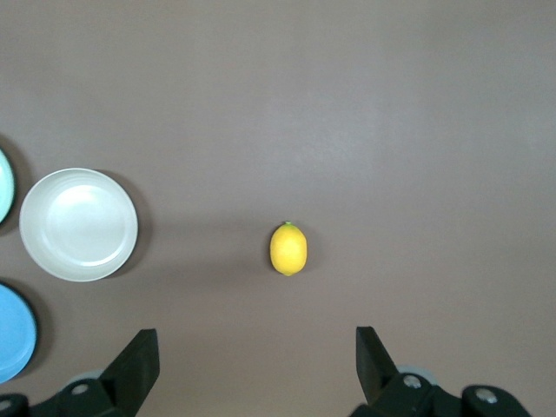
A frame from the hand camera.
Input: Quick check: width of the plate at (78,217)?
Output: ~19.6 cm.
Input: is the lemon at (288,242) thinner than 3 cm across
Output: No.
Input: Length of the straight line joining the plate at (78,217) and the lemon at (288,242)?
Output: ~37.2 cm.
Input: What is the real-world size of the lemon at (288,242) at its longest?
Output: ~9.1 cm.
